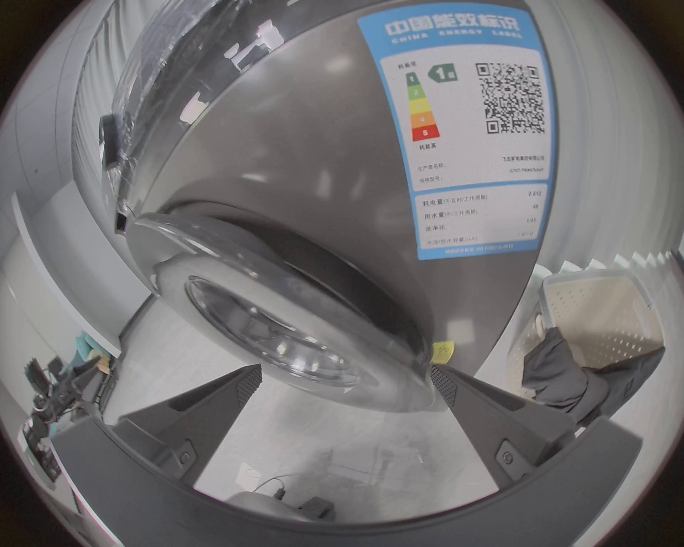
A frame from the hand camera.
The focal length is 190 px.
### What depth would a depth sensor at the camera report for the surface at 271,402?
~0.636 m

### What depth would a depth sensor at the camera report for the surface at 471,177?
~0.060 m

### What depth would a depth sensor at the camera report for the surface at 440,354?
~0.162 m

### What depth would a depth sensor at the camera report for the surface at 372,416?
~0.503 m

